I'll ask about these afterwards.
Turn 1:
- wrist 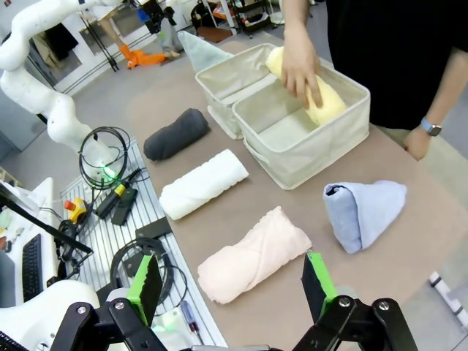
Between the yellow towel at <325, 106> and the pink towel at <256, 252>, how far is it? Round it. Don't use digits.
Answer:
Thirty-six centimetres
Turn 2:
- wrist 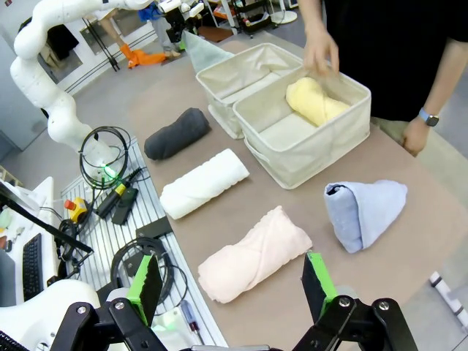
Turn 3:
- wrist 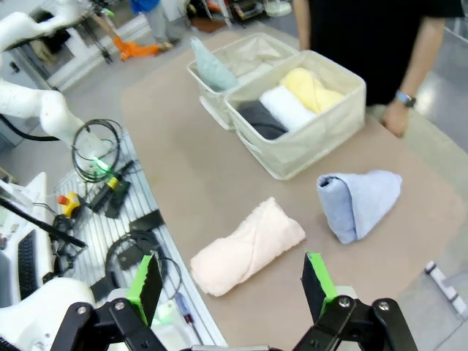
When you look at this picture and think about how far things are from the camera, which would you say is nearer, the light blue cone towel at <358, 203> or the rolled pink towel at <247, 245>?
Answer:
The light blue cone towel
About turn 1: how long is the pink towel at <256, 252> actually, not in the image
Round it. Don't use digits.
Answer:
Twenty-one centimetres
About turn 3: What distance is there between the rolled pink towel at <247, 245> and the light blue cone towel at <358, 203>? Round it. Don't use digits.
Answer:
Twenty-one centimetres
